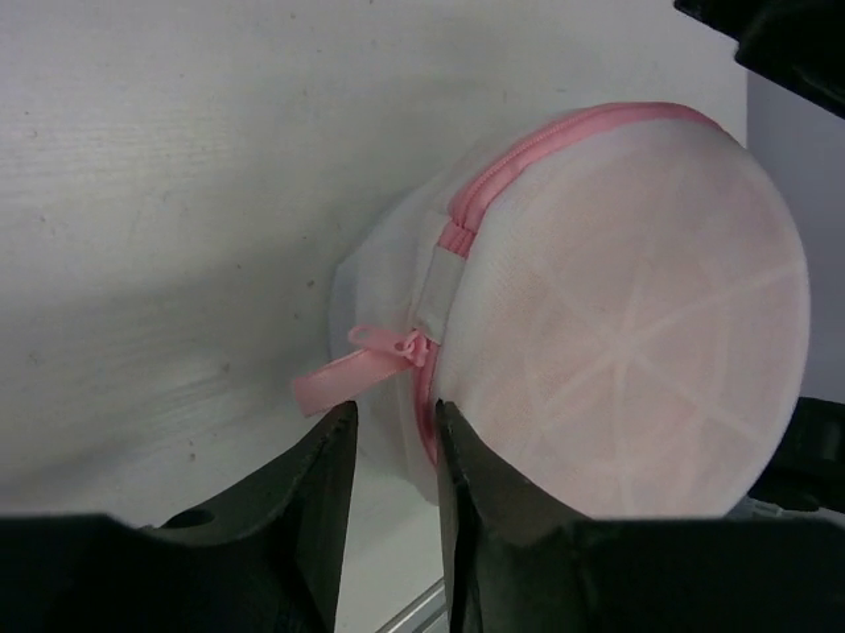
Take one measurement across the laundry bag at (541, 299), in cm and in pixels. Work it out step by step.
True size ≈ 19.2 cm
Opposite edges: (335, 278), (808, 328)
Size in pixels = √((808 - 335)² + (328 - 278)²) = 476 px
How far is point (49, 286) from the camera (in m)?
0.161
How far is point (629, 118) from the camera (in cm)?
15.3
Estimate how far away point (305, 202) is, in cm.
22.1
